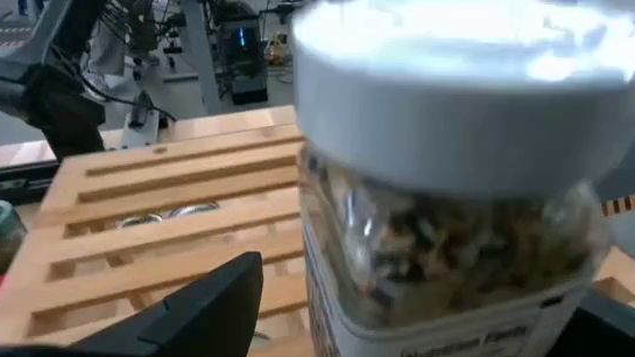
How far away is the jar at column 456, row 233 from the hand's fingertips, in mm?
approximately 64 mm

